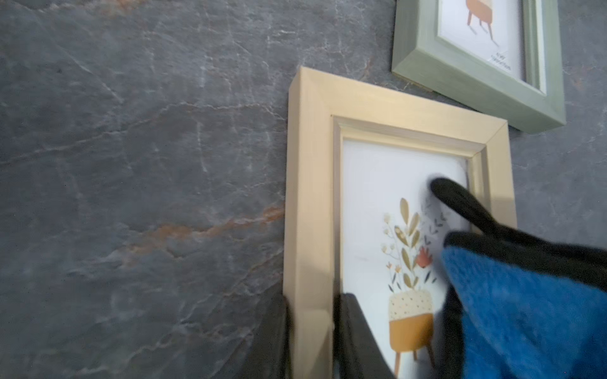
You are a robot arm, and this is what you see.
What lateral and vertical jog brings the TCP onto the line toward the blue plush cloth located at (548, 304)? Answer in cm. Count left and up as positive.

(-9.1, +1.6)

